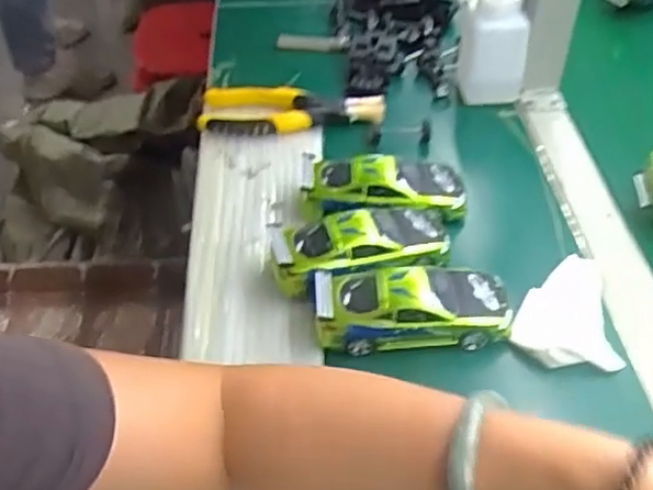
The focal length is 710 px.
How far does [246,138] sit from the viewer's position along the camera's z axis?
639 mm

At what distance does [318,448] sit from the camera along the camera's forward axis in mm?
344

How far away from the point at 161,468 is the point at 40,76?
1.970 meters

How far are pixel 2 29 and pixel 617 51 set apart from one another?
1.688m

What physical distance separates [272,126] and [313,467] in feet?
1.209

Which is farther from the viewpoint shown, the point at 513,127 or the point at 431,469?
the point at 513,127

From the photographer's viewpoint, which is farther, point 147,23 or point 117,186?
point 147,23

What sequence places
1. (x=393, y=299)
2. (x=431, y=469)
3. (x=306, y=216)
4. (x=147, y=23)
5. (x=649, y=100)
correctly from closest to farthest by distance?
(x=431, y=469) → (x=393, y=299) → (x=306, y=216) → (x=649, y=100) → (x=147, y=23)

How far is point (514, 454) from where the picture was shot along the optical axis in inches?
11.73

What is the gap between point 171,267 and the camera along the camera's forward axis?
2.598 feet

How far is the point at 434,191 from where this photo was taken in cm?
56.1

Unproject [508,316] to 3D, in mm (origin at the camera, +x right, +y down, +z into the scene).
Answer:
(121, 48, 466)

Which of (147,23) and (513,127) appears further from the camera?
(147,23)

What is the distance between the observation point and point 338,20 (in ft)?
2.538

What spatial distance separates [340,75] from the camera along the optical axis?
2.323 feet

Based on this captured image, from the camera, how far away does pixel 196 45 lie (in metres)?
1.365

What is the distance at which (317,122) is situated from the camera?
66.1 cm

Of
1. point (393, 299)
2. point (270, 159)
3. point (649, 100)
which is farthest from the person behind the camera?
point (649, 100)

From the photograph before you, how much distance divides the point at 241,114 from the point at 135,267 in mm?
249

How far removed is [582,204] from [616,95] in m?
0.368

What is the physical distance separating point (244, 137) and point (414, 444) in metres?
0.384

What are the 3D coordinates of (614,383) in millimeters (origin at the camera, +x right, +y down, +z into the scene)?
(190, 92, 462)

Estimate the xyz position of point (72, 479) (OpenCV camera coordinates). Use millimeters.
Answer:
(-105, 98, 300)
